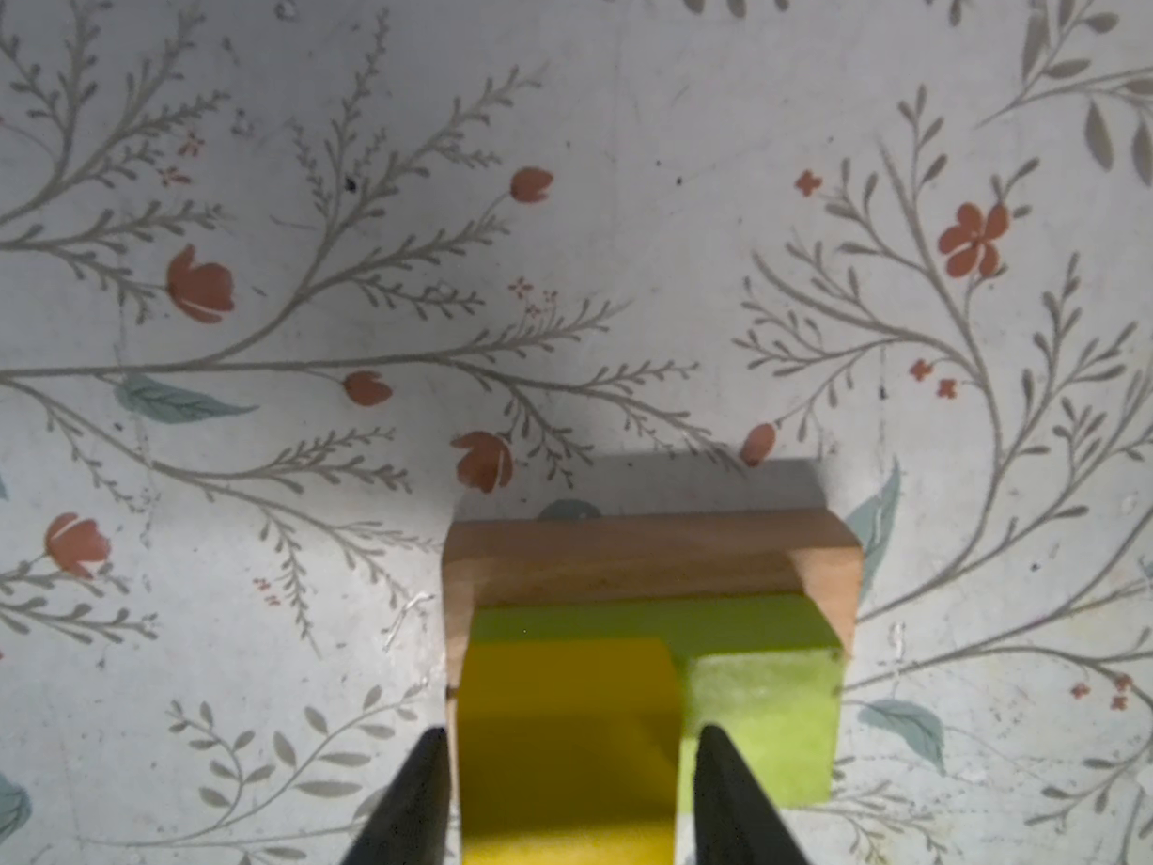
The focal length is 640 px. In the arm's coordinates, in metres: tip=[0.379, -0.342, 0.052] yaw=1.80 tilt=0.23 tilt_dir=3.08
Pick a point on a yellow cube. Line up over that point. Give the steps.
Yellow cube: pixel (566, 768)
Where the gripper would land: (565, 771)
Offset right in the image: about 0.000 m
Offset up in the image: about 0.007 m
Image right, in the arm's axes = (cos(yaw), sin(yaw)) = (cos(1.80), sin(1.80)) = (-0.227, 0.974)
Image up, in the arm's axes = (-sin(yaw), cos(yaw)) = (-0.974, -0.227)
Move = offset right * image right + offset up * image up = 0.000 * (-0.227, 0.974) + 0.007 * (-0.974, -0.227) = (-0.007, -0.002) m
Target = tip + move = (0.379, -0.342) + (-0.007, -0.002) = (0.372, -0.344) m
Length of the move = sqrt((-0.007)^2 + (-0.002)^2) = 0.007 m
Lined up to begin with (within 0.02 m)? 0.007 < 0.02, so yes
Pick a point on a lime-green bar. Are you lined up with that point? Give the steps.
Lime-green bar: pixel (760, 698)
Where the gripper would land: (565, 771)
Offset right in the image: about 0.032 m
Offset up in the image: about 0.005 m
Image right, in the arm's axes = (cos(yaw), sin(yaw)) = (cos(1.80), sin(1.80)) = (-0.227, 0.974)
Image up, in the arm's axes = (-sin(yaw), cos(yaw)) = (-0.974, -0.227)
Move = offset right * image right + offset up * image up = 0.032 * (-0.227, 0.974) + 0.005 * (-0.974, -0.227) = (-0.012, 0.030) m
Target = tip + move = (0.379, -0.342) + (-0.012, 0.030) = (0.367, -0.312) m
Length of the move = sqrt((-0.012)^2 + 0.030^2) = 0.032 m
Lined up (within 0.02 m)? 0.032 >= 0.02, so no
